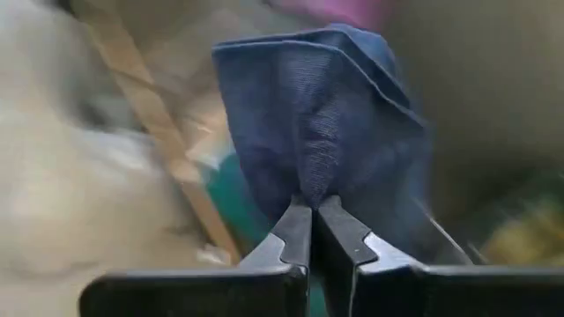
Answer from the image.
The distance of point 210,291 from the navy towel seen at 325,132 is about 74 millimetres.
As the crow flies, point 519,51 to point 467,47 is 52 millimetres.
In the depth comparison of the navy towel seen at 325,132 and point 467,47, the closer one is the navy towel seen at 325,132.
From the lens, point 18,162 is about 413 millimetres away.
In camera coordinates, point 546,167 has a depth of 291 millimetres.
Between point 193,93 and point 210,291, the more distant from the lens is point 193,93.
The distance between the camera and point 519,51 comes out to 288 millimetres.
Looking through the camera, point 462,216 is about 297 millimetres away.
